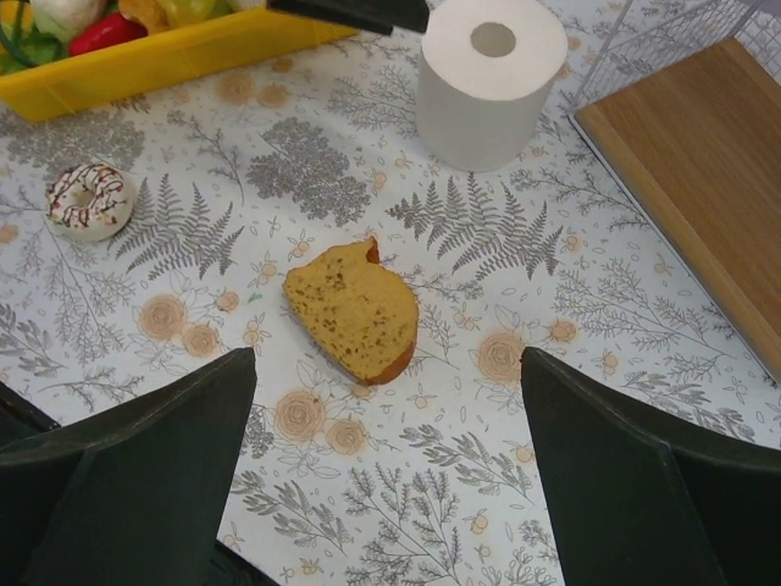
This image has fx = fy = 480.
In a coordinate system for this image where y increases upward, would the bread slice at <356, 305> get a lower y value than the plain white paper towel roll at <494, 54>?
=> yes
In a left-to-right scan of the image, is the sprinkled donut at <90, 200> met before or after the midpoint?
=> before
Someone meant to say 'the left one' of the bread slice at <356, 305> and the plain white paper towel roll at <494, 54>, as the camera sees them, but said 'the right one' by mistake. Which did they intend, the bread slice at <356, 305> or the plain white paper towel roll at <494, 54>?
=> the bread slice
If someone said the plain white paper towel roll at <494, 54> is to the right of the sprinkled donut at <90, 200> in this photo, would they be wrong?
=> no
